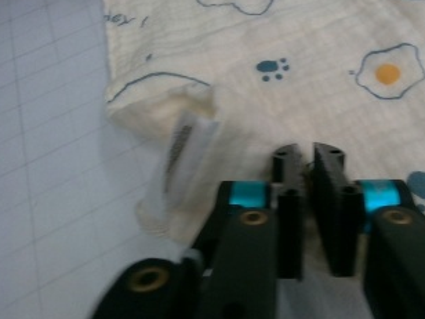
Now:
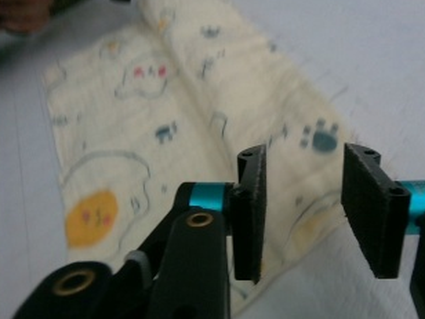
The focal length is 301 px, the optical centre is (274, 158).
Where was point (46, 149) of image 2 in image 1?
[91, 54]
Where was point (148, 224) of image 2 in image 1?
hidden
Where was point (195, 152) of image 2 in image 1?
[319, 104]
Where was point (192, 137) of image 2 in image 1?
[313, 81]
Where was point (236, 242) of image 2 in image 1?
on the gripper
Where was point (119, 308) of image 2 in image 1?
on the gripper
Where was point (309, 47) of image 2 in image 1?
out of view
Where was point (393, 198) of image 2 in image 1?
on the gripper
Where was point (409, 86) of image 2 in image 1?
out of view
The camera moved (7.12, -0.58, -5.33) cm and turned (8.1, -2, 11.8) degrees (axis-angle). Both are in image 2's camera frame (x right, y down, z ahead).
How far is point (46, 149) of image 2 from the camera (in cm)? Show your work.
In image 1: (91, 54)
Lens distortion: small
Corrected for the turn = (91, 54) rotated by (-8.1, 2, -11.8) degrees = (98, 137)
Disparity in x = 98 - 46 = 52 px
Pixels from centre = 98 - 274 = -176 px
Depth = (focal length * move right - pixels from centre * move ahead) / disparity = (301 * 7.12 - (-176) * (-5.33)) / 52 = (2143.12 - 938.08) / 52 = 1205.04 / 52 = 23.2 cm
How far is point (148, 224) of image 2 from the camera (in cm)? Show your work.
In image 1: hidden, so can't triangulate
Estimated depth ≈ 16.8 cm
